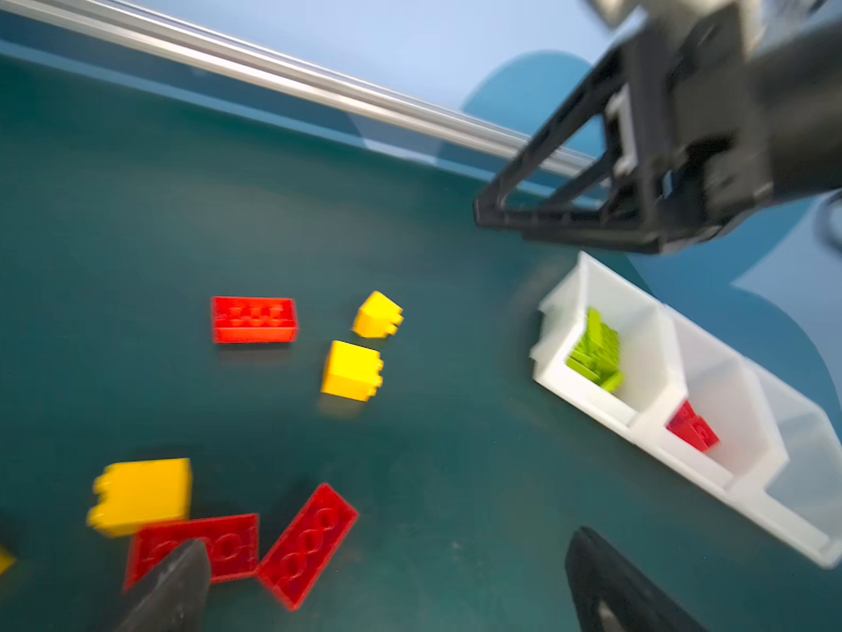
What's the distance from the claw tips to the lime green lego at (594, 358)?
around 410 mm
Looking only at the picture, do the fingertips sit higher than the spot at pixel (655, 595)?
yes
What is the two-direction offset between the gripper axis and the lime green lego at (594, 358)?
right by 255 mm / down by 114 mm
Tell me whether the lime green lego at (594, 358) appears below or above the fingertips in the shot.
above
